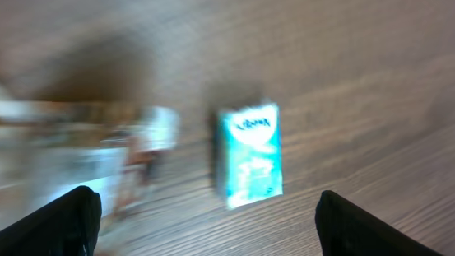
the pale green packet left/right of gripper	Right
